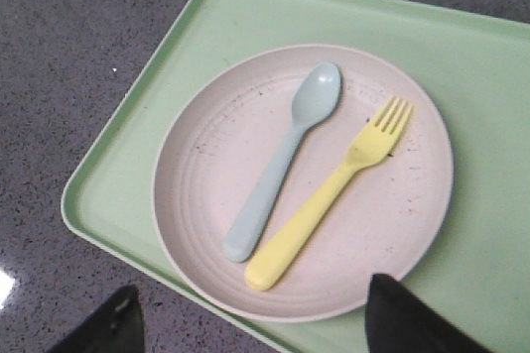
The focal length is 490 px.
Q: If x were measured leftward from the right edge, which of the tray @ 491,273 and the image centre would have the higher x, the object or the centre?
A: The centre
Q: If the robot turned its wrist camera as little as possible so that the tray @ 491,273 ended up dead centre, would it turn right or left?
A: Right
